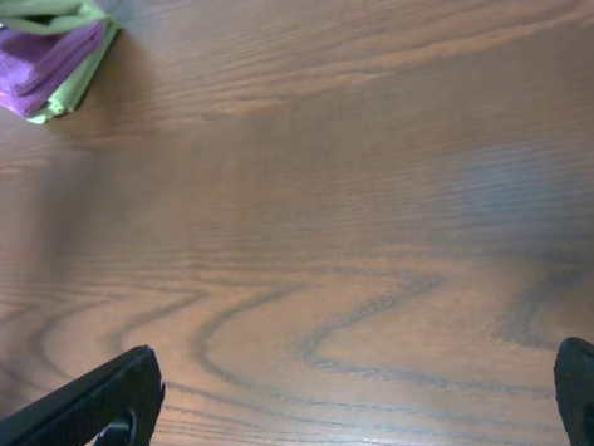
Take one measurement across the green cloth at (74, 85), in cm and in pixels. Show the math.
Actual size: about 15.1 cm
Edge pixels: (45, 122), (115, 36)
Size in pixels = sqrt((115 - 45)^2 + (122 - 36)^2) = 111 px
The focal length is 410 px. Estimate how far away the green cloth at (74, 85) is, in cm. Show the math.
Depth = focal length * actual size / size in pixels = 410 * 15.1 / 111 = 55.8 cm
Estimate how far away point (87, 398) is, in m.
0.073
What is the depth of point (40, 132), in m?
0.547
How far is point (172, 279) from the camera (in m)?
0.358
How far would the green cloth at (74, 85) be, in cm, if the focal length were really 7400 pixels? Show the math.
Depth = focal length * actual size / size in pixels = 7400 * 15.1 / 111 = 1006.7 cm
